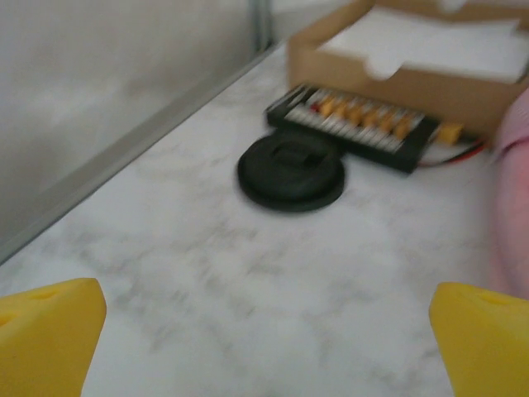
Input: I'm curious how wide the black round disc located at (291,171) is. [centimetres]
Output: I'd say 8.6cm.
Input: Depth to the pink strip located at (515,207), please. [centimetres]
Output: Estimated at 18.2cm.
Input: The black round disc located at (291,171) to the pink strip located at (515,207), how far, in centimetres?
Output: roughly 14.1cm
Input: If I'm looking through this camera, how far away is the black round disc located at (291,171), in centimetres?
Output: It's roughly 24.8cm from the lens.
